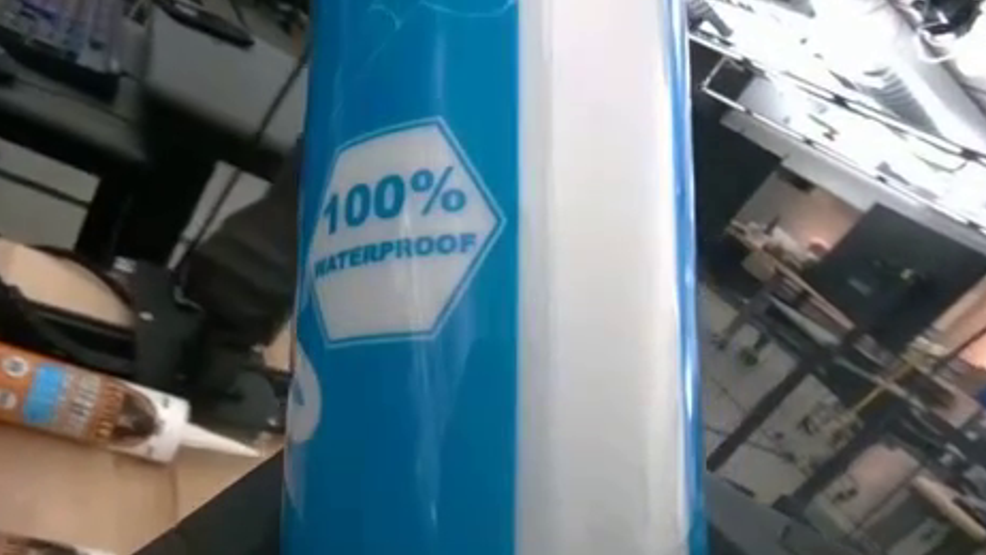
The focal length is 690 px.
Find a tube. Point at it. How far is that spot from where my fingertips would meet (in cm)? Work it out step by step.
Where the fingertips would meet: pixel (460, 465), depth ≈ 10.9 cm
Tube: pixel (496, 526), depth ≈ 6.2 cm
Forward = object depth - fingertip depth = 6.2 - 10.9 = -4.7 cm
Right of the fingertips ≈ -0.1 cm
Down from the fingertips ≈ -0.2 cm
Distance = √(forward² + right² + down²) = √((-4.7)² + (-0.1)² + (-0.2)²) = 4.7 cm
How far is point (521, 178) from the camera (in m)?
0.067
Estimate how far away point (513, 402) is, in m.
0.064
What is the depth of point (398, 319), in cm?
6.8
